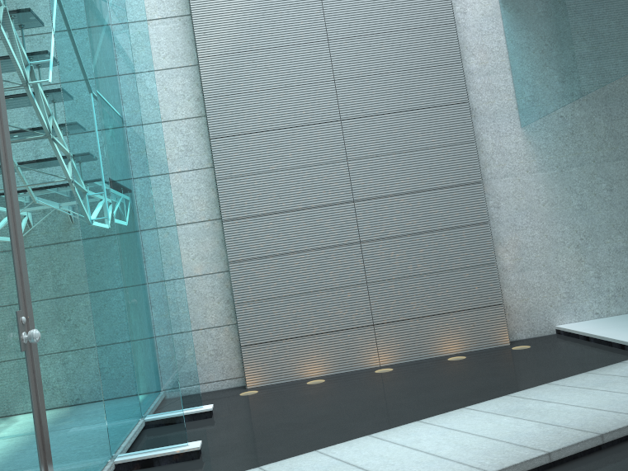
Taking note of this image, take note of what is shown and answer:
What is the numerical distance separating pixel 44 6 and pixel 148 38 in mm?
1130

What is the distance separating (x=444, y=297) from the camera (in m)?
5.50

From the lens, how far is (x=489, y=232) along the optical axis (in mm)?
5547

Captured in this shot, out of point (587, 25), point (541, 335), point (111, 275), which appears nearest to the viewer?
point (111, 275)

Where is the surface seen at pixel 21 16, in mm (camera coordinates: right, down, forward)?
(-1273, -953, 3129)

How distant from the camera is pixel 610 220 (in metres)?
5.82

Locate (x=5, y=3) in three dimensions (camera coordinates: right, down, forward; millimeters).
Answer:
(-1254, -942, 2914)

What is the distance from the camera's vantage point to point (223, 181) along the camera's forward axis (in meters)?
5.41

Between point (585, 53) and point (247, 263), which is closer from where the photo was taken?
point (585, 53)

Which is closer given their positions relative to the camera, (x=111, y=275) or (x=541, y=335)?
(x=111, y=275)

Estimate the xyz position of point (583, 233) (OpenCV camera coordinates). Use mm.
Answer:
(2122, -21, 5800)

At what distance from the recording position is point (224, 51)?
215 inches

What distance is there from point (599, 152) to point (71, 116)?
4.12 meters

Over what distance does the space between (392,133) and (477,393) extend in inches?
86.3

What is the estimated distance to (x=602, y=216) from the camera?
5.82 m

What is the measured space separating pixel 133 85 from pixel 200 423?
2.05m

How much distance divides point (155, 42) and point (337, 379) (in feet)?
9.49

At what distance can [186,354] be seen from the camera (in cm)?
459

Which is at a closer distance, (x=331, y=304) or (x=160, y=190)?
(x=160, y=190)

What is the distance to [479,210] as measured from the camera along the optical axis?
5.56m

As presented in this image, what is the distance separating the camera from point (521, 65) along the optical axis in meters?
5.59

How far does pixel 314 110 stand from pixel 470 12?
1528mm

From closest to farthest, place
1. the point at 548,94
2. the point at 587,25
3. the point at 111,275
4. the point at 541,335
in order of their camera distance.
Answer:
1. the point at 111,275
2. the point at 587,25
3. the point at 548,94
4. the point at 541,335
